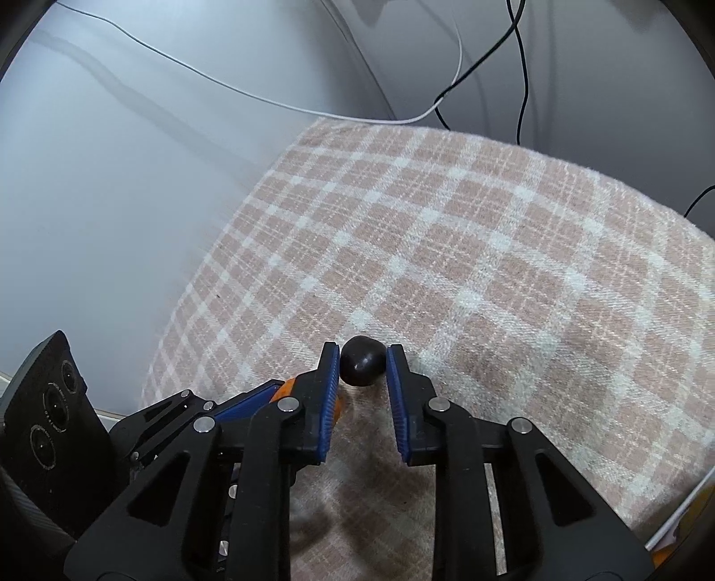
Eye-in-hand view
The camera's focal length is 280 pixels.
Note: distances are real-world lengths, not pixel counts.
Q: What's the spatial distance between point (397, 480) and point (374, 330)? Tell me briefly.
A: That's roughly 8.3 centimeters.
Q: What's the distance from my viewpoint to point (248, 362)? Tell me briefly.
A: Its depth is about 18.1 centimeters.
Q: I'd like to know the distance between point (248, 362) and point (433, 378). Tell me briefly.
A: About 12.9 centimeters.
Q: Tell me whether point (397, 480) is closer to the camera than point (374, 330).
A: Yes
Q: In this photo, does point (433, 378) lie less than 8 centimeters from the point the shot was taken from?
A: No
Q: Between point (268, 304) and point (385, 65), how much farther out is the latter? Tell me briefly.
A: by 10.1 centimeters
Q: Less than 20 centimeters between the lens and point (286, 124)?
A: No
